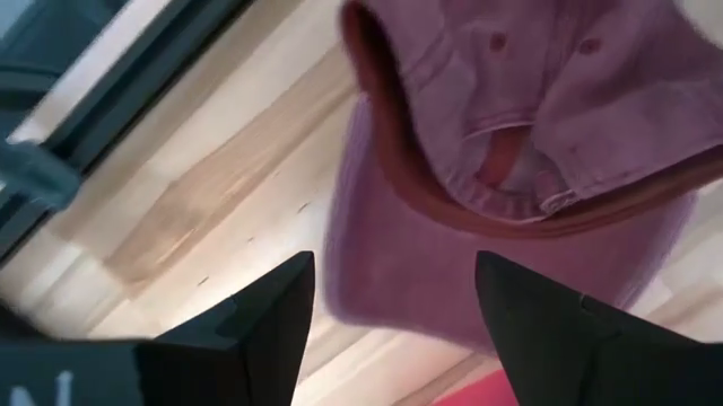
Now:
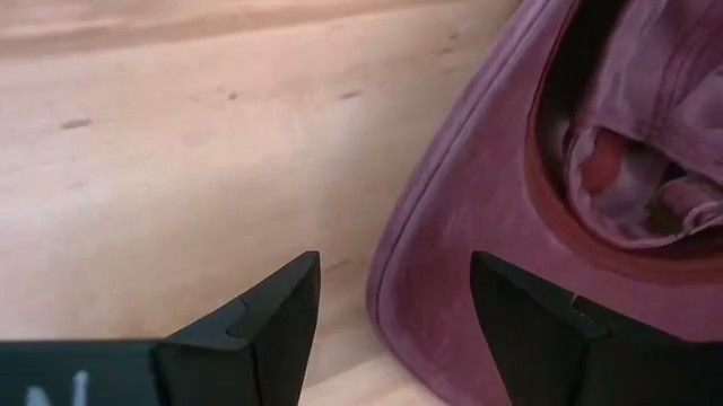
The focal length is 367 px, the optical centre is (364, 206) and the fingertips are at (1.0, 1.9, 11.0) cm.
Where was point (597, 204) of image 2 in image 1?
[497, 198]
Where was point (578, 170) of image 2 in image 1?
[470, 181]
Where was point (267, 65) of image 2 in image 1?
[257, 215]
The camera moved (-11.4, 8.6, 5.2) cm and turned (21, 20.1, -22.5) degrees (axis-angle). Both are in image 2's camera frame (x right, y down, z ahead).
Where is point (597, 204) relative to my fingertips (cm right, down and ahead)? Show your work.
Same point in image 1: (497, 198)
Lens distortion: small
Corrected for the turn = (497, 198) rotated by (-21, -20.1, 22.5) degrees = (335, 361)
Disparity in x = 335 - 597 = -262 px
Pixels from centre = 335 - 364 = -29 px
Depth = (focal length * move right - pixels from centre * move ahead) / disparity = (367 * (-11.4) - (-29) * 5.2) / (-262) = (-4183.8 - (-150.8)) / (-262) = -4033 / (-262) = 15.4 cm
Right of the camera = (x - centre x) * depth / focal length = (597 - 364) * 15.4 / 367 = 9.8 cm
Down from the camera = (y - centre y) * depth / focal length = (204 - 206) * 15.4 / 367 = -0.1 cm
From the fingertips = (right, down, depth) - fingertips = (9.8, -0.1, 15.4) - (1.0, 1.9, 11.0) = (8.8, -2.0, 4.4) cm
Between the fingers? no
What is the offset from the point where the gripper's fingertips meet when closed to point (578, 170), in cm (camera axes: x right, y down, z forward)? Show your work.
Same point in image 1: (470, 181)
Lens distortion: small
Corrected for the turn = (470, 181) rotated by (-21, -20.1, 22.5) degrees = (317, 334)
Disparity in x = 317 - 578 = -261 px
Pixels from centre = 317 - 364 = -47 px
Depth = (focal length * move right - pixels from centre * move ahead) / disparity = (367 * (-11.4) - (-47) * 5.2) / (-261) = (-4183.8 - (-244.4)) / (-261) = -3939.4 / (-261) = 15.1 cm
Right of the camera = (x - centre x) * depth / focal length = (578 - 364) * 15.1 / 367 = 8.8 cm
Down from the camera = (y - centre y) * depth / focal length = (170 - 206) * 15.1 / 367 = -1.5 cm
From the fingertips = (right, down, depth) - fingertips = (8.8, -1.5, 15.1) - (1.0, 1.9, 11.0) = (7.8, -3.4, 4.1) cm
Between the fingers? no
